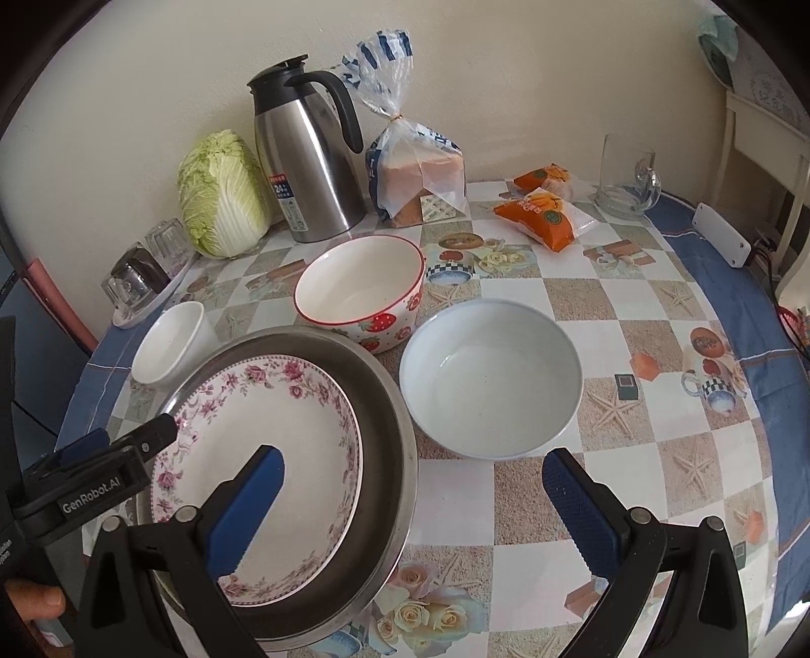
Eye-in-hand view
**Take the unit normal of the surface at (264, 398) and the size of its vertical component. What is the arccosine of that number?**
24°.

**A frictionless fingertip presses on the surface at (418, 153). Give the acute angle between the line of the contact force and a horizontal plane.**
52°.

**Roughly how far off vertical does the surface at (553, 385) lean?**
35°.

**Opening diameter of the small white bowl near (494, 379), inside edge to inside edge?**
10 centimeters.

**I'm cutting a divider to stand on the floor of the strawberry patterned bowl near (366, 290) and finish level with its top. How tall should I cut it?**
6 centimeters.

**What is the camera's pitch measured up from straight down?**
42°.

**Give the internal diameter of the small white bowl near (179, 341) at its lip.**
11 centimeters.

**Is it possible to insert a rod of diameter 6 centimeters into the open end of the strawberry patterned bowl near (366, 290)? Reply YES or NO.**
YES.

